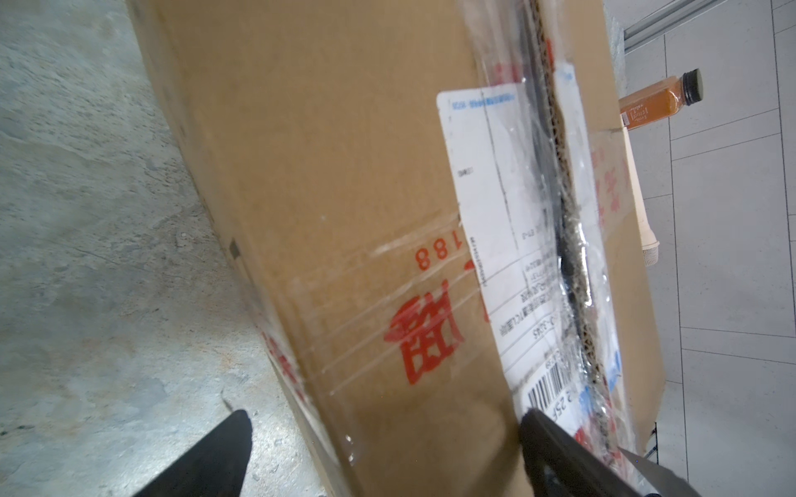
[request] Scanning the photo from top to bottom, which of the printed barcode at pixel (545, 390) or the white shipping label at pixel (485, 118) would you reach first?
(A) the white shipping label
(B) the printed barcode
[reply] A
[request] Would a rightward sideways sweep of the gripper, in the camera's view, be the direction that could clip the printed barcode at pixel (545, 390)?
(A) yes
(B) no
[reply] A
